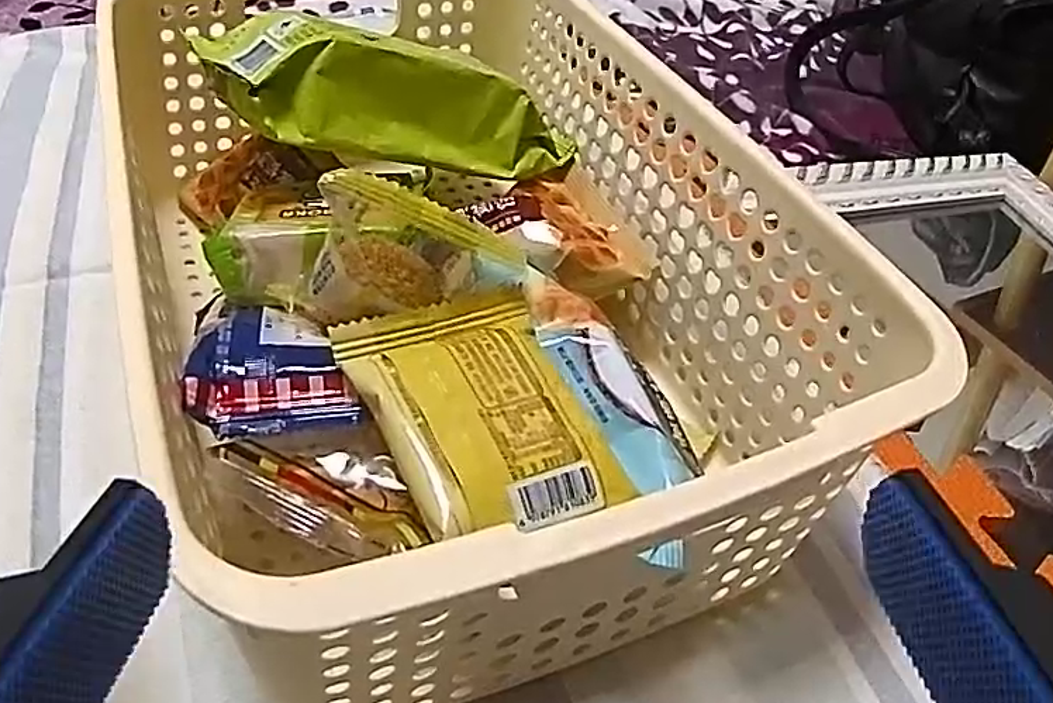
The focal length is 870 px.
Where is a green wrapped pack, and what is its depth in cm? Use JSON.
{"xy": [394, 110], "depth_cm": 29.9}
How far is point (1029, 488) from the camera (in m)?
0.319
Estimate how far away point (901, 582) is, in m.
0.094
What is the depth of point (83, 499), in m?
0.241
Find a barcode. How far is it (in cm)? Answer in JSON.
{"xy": [555, 496], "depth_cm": 18.7}
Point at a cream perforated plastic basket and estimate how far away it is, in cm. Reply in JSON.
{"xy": [521, 645], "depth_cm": 19.7}
